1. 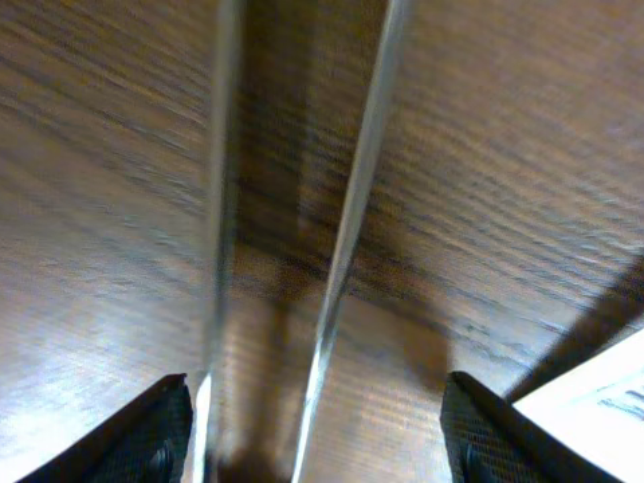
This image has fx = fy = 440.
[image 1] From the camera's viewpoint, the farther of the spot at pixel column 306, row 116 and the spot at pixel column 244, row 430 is the spot at pixel column 244, row 430.
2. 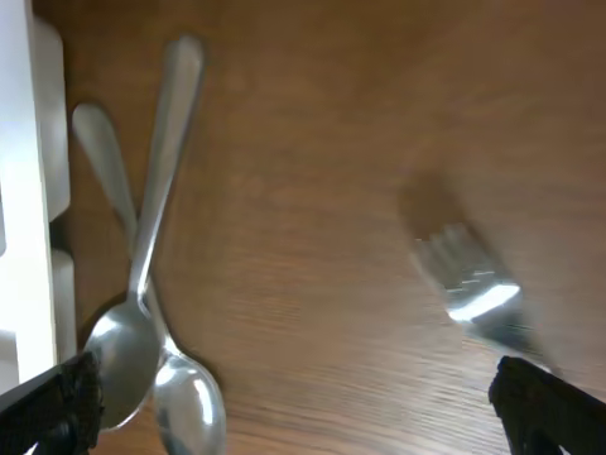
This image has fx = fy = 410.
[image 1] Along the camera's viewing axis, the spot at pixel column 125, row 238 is 0.10 meters out.
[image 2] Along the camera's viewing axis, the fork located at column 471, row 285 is 0.18 meters out.
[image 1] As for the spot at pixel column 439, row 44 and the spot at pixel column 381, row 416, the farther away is the spot at pixel column 381, row 416.
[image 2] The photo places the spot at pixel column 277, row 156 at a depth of 0.18 meters.
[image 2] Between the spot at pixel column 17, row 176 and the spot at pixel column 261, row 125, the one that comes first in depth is the spot at pixel column 17, row 176.
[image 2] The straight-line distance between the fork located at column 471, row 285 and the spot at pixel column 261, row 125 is 0.11 meters.
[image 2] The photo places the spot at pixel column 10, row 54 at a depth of 0.13 meters.
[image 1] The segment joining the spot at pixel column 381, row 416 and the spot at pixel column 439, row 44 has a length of 0.08 meters.
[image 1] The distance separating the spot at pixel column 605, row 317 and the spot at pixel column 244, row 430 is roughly 0.09 meters.
